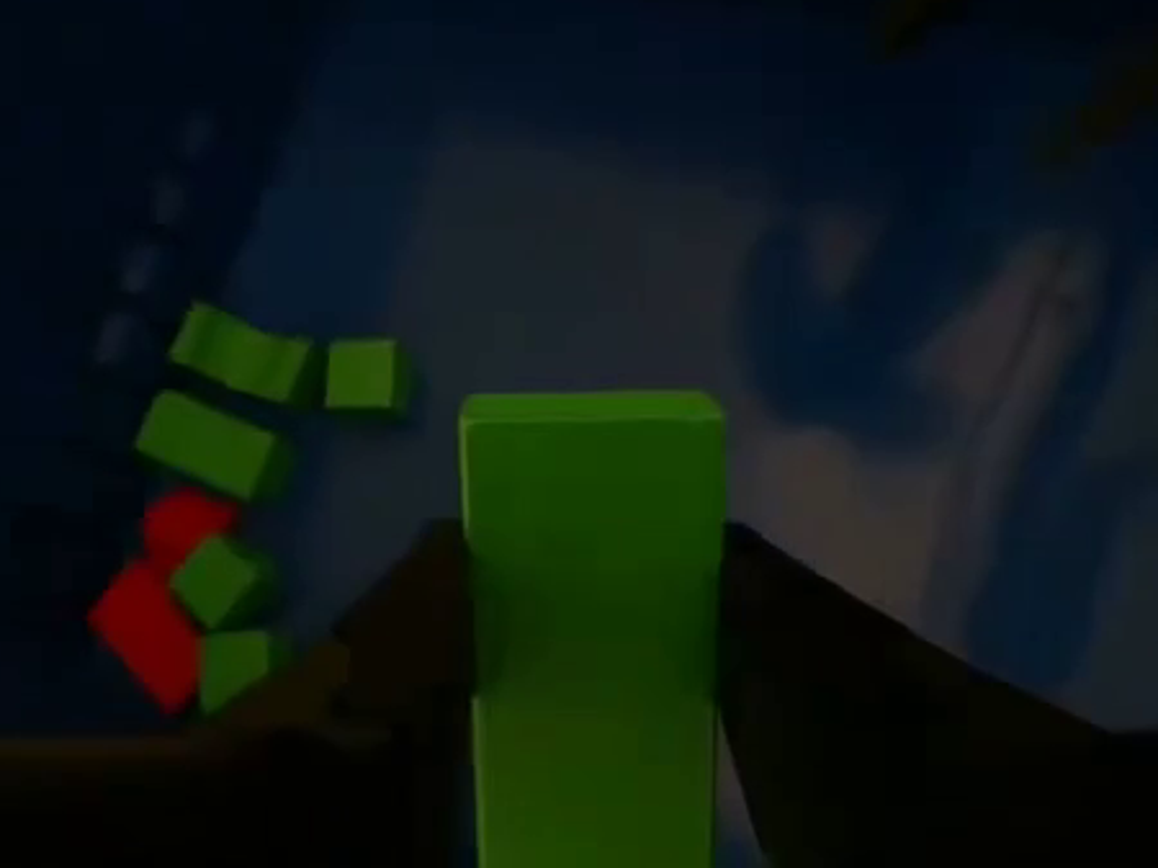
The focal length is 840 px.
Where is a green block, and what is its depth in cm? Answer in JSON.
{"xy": [202, 441], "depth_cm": 35.4}
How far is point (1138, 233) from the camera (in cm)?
33.5
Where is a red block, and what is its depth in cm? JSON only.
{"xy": [140, 622], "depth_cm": 34.8}
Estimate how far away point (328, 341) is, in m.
0.387
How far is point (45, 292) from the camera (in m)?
0.300
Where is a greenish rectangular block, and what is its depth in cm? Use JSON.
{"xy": [238, 354], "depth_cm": 37.7}
